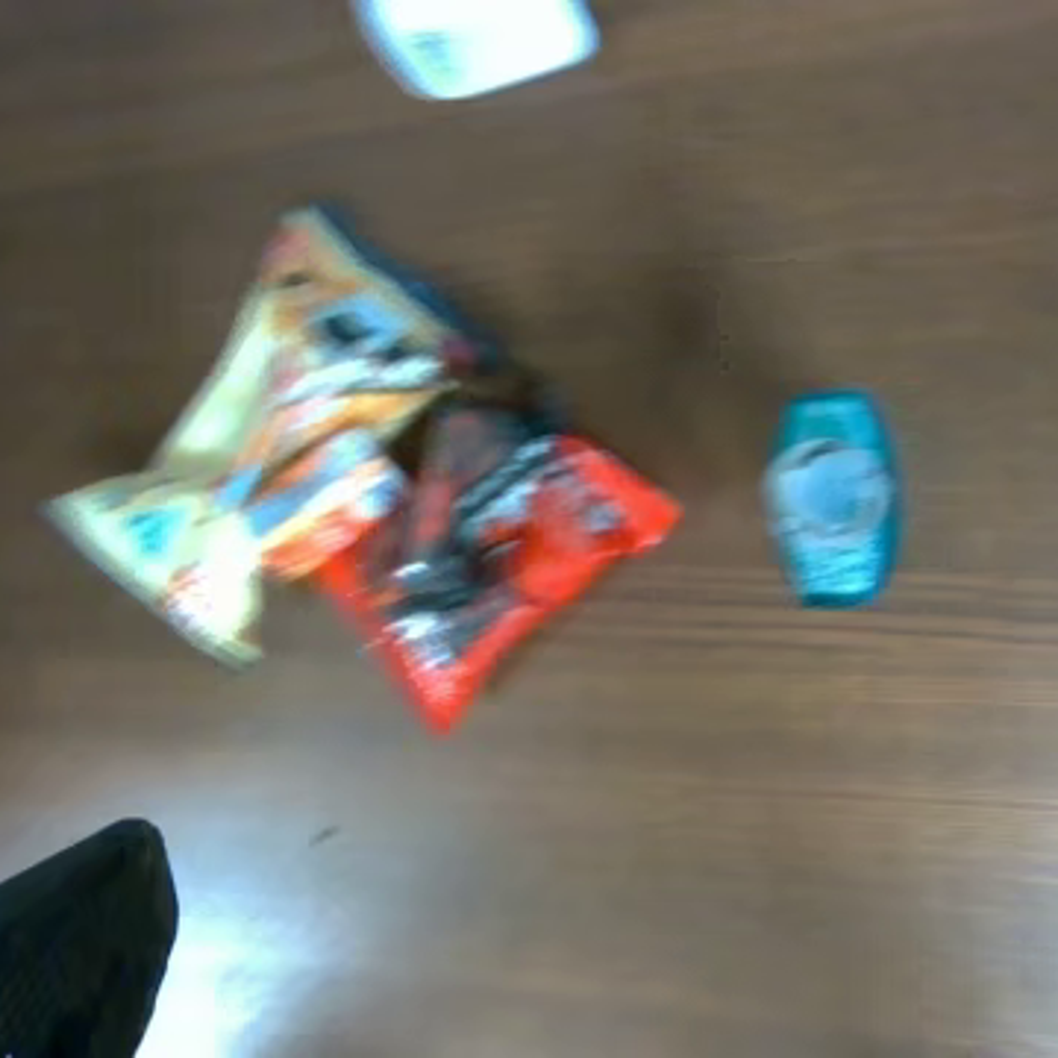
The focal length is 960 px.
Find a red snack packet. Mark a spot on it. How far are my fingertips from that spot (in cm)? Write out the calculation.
Where the fingertips would meet: at (627, 876), depth ≈ 9.5 cm
Red snack packet: at (530, 512), depth ≈ 43.9 cm
Forward = object depth − fingertip depth = 43.9 − 9.5 = 34.4 cm
Right of the fingertips ≈ -4.5 cm
Down from the fingertips ≈ -4.1 cm
Total distance = √(forward² + right² + down²) = √(34.4² + (-4.5)² + (-4.1)²) = 34.9 cm
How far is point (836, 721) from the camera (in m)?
0.44
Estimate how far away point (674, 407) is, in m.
0.46
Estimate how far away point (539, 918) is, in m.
0.47
